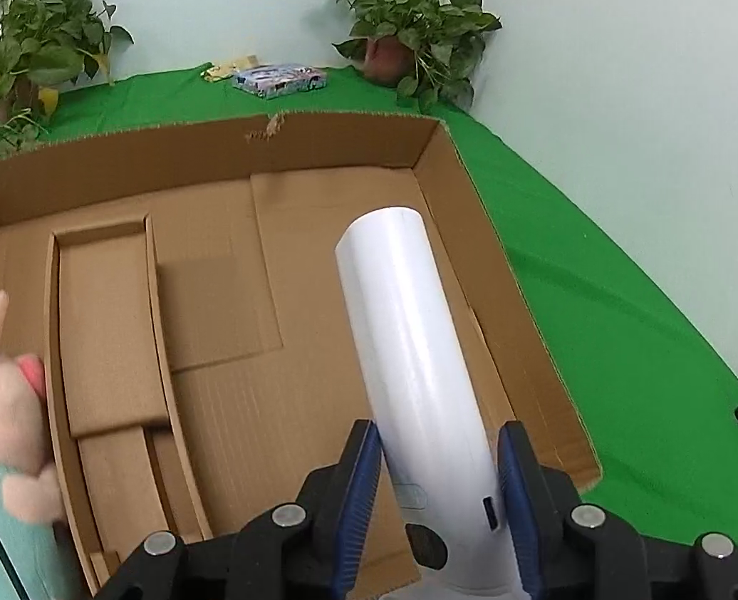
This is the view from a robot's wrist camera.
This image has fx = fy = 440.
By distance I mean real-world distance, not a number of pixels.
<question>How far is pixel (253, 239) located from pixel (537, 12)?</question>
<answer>around 76.3 centimeters</answer>
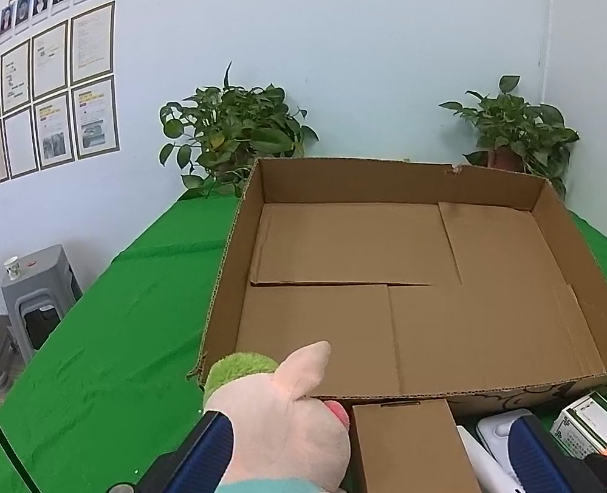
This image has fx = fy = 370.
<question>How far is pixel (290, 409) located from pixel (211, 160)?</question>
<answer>around 91.3 centimeters</answer>
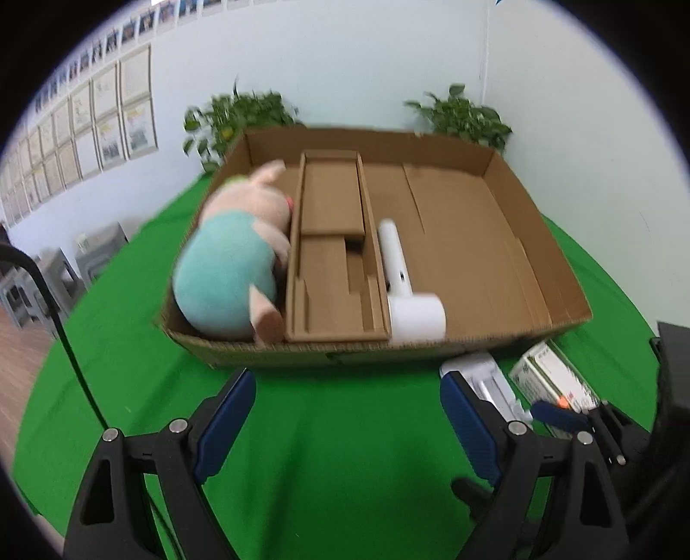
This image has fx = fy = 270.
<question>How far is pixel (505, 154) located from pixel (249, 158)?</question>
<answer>around 99.1 centimeters</answer>
